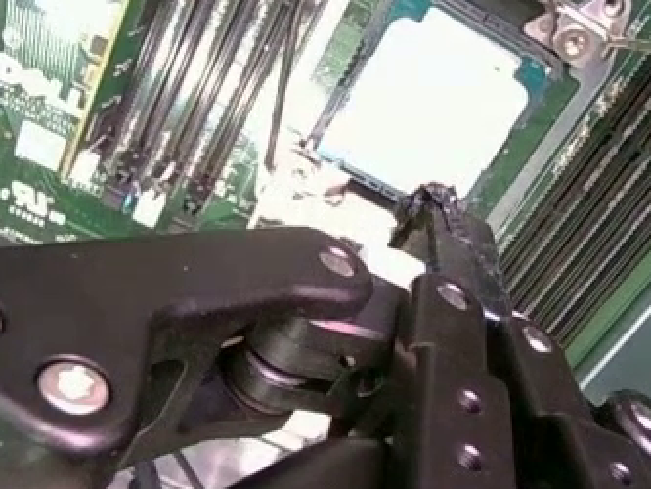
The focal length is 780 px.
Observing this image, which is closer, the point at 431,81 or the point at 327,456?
the point at 327,456

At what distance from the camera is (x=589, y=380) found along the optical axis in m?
0.25

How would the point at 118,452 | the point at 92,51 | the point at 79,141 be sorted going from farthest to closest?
1. the point at 92,51
2. the point at 79,141
3. the point at 118,452

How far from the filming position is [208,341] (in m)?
0.10

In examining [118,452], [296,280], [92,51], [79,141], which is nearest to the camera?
[118,452]

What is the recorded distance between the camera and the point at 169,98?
0.740ft

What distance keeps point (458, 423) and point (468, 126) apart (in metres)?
0.14

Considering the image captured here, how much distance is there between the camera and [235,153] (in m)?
0.23

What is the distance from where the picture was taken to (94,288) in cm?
8.5

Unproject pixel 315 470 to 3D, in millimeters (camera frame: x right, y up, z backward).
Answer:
(-1, -23, -79)

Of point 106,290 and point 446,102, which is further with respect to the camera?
point 446,102

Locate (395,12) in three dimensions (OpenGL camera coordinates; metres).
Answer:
(0.019, 0.060, -0.205)

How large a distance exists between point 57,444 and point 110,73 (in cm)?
15.0

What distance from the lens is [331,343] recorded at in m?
0.11

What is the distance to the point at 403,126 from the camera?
217 mm

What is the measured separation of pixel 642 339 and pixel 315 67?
130 mm

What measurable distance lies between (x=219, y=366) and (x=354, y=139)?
12.3cm

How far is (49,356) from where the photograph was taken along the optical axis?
0.239 feet

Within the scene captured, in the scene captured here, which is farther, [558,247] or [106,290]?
[558,247]

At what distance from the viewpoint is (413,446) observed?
0.259 feet

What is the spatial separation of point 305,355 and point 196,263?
0.02 m

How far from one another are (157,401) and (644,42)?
0.505 feet

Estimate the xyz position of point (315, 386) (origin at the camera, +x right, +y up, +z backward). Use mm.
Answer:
(-1, -21, -111)
